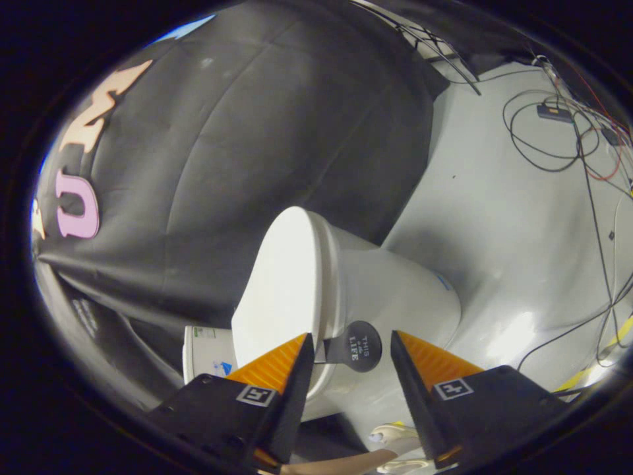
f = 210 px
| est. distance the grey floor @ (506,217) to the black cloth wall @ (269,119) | 447 mm |
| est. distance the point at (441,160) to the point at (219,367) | 764 mm |
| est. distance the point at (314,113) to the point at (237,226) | 311 mm |
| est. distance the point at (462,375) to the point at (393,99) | 513 mm |
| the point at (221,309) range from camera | 584 mm |
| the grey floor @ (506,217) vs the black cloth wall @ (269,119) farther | the black cloth wall |
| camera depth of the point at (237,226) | 452 mm |
